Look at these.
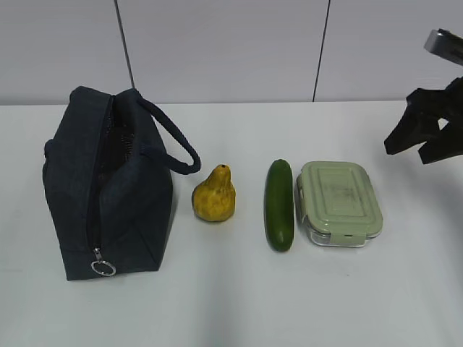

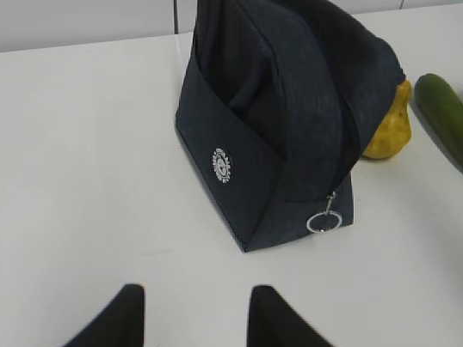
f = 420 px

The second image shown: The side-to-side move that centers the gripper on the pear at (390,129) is 186 millimeters to the right.
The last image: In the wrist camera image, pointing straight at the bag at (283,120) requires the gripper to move up.
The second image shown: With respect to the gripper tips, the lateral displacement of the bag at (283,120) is 58 millimeters to the right.
